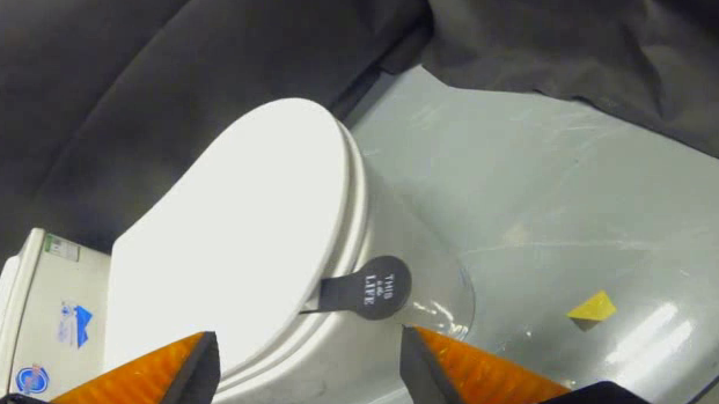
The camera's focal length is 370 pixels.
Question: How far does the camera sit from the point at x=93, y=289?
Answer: 48 centimetres

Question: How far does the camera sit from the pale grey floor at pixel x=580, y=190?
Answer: 60 centimetres

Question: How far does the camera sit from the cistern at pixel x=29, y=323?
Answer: 34 centimetres

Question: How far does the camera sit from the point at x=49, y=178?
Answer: 72 centimetres

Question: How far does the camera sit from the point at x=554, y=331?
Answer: 50 centimetres

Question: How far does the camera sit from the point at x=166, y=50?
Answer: 68 centimetres

